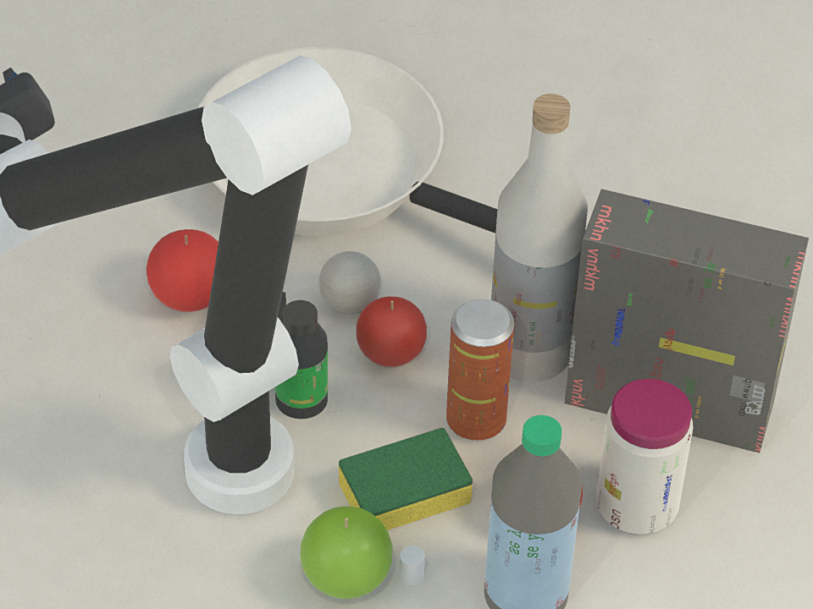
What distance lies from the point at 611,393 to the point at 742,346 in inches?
5.71

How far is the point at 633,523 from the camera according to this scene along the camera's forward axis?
197.6 cm

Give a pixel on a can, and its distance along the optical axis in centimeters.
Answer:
(479, 369), 198.0 centimeters

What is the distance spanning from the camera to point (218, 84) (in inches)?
90.18

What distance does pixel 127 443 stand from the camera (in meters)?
2.047

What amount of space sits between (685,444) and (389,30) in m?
0.682

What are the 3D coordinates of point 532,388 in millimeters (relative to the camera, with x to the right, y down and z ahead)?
(112, 75, 2099)

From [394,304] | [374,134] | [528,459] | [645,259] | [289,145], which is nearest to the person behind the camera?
[289,145]

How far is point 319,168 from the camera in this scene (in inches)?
89.51

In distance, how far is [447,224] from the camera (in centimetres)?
223.2

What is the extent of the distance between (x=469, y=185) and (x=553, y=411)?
0.946 ft

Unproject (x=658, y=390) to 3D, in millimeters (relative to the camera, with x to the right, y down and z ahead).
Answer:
(206, 70, 1930)

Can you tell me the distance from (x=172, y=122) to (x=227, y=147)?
0.252ft

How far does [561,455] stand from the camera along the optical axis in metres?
1.815

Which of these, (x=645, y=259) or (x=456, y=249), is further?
(x=456, y=249)

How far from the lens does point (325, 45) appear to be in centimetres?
239.9

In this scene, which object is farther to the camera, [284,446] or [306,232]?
[306,232]

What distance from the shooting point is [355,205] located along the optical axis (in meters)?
2.241

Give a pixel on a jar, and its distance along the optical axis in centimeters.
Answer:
(644, 456), 190.9 centimeters
